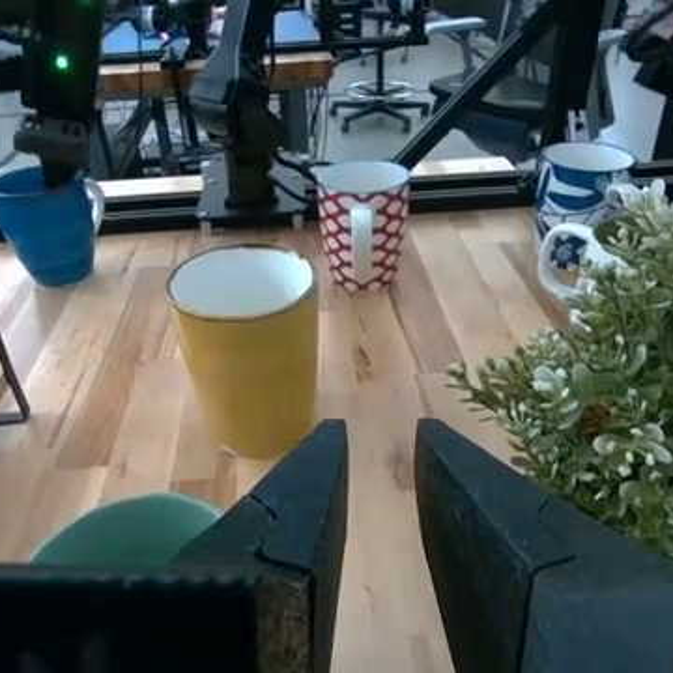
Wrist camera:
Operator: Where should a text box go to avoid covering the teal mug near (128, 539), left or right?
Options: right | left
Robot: right
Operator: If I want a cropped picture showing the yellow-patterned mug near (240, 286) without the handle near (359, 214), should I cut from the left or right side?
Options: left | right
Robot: right
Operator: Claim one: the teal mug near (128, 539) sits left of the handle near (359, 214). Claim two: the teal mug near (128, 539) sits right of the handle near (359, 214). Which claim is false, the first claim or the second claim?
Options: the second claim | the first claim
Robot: the second claim
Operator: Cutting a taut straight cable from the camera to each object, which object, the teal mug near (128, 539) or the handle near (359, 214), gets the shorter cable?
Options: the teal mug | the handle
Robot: the teal mug
